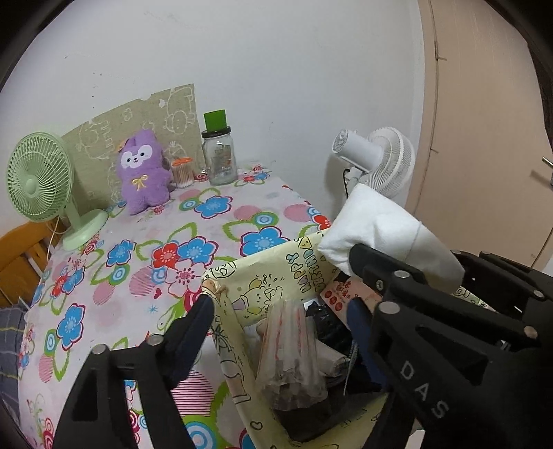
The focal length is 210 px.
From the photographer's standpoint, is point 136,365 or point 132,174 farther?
point 132,174

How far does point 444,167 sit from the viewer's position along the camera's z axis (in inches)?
29.97

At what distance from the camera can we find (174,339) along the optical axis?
0.071 m

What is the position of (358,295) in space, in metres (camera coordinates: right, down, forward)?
(0.070, 0.047, 0.175)

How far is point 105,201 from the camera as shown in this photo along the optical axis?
0.490m

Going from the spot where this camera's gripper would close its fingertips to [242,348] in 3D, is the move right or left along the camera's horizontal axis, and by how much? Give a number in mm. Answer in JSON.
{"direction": "left", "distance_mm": 26}

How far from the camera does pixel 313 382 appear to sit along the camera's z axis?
108 mm

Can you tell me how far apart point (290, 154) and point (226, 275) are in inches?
24.67

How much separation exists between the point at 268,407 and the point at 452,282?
0.421ft

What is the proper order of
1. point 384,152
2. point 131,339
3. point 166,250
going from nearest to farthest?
point 131,339, point 166,250, point 384,152

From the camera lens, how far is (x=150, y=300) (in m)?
0.249

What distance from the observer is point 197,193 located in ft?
1.588

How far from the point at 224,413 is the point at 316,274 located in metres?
0.166

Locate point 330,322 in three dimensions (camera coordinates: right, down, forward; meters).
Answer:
(0.048, 0.075, 0.183)

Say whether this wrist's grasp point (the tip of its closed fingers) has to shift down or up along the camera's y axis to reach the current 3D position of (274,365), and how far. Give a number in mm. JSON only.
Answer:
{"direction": "down", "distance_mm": 42}

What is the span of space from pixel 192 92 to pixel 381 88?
73.4 cm

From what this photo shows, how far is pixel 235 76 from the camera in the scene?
46.3 cm

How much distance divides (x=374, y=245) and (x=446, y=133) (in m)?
1.056

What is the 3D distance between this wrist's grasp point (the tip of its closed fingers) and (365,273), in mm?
56

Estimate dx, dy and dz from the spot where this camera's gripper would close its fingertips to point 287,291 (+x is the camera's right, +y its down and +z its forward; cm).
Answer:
(0.8, 1.3, 7.1)

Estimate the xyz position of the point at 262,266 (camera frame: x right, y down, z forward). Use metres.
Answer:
(-0.014, 0.020, 0.173)

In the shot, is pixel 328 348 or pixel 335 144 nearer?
pixel 328 348

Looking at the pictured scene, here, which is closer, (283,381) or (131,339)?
(283,381)

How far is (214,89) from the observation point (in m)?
0.465

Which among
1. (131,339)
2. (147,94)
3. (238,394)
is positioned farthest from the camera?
(147,94)

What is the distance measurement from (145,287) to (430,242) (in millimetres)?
335

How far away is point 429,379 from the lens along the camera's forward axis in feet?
0.106
